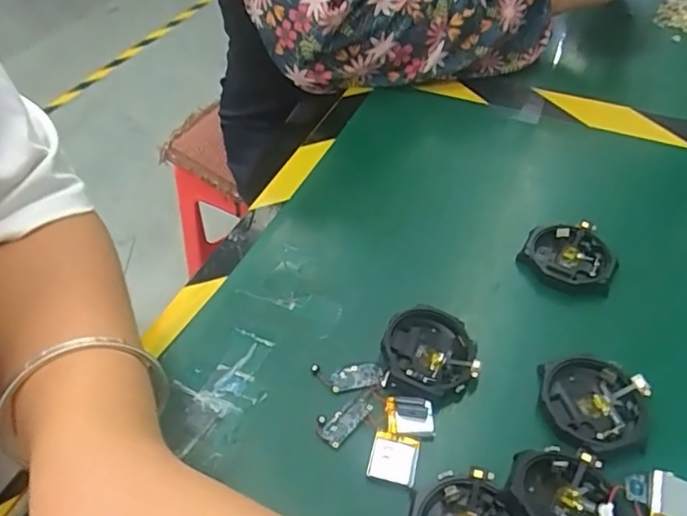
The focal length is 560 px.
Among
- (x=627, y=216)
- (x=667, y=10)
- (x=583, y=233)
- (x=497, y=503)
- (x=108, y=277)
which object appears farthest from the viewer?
(x=667, y=10)

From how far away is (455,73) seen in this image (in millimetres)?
480

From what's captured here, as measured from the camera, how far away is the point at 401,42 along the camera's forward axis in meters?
0.462

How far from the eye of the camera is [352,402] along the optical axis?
0.286 meters

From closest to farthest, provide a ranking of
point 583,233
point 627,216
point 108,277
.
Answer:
point 108,277, point 583,233, point 627,216

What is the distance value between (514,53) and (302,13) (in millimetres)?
184

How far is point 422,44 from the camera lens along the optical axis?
18.42 inches

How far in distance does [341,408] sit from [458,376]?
6.2cm

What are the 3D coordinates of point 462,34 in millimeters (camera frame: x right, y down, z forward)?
(97, -183, 463)

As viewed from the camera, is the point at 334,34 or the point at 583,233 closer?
the point at 583,233

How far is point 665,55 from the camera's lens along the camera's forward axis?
1.750 feet

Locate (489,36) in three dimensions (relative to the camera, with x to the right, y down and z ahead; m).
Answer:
(0.123, -0.187, 0.477)

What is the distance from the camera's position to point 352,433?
0.274m

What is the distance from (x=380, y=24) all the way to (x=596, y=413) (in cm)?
32.9

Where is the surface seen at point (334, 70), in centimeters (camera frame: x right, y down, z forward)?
(-0.8, -15.6, 47.0)

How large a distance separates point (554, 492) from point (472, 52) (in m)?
0.353

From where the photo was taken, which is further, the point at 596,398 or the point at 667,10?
the point at 667,10

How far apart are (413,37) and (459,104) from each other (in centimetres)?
6.7

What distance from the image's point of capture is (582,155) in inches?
17.04

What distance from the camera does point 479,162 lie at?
44.7 cm

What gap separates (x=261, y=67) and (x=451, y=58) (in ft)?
0.842

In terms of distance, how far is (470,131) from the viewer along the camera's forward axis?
0.456 m

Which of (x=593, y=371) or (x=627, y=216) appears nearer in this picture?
(x=593, y=371)
